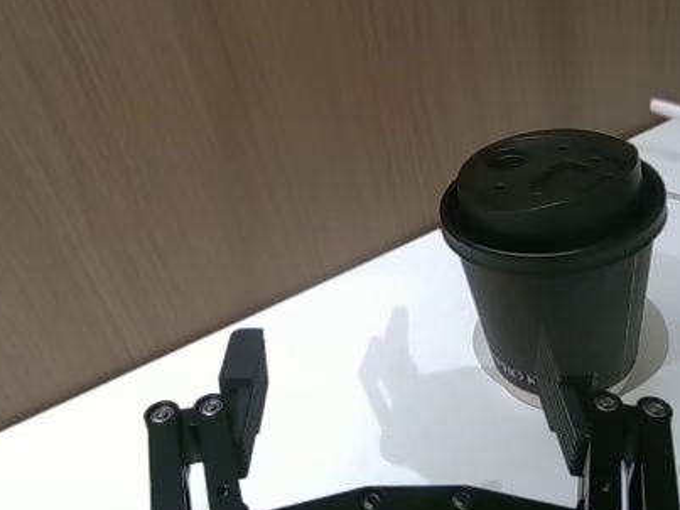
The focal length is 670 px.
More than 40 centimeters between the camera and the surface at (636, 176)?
No.
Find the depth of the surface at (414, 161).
Roughly 42 centimeters.
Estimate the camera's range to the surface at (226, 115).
Roughly 36 centimeters.
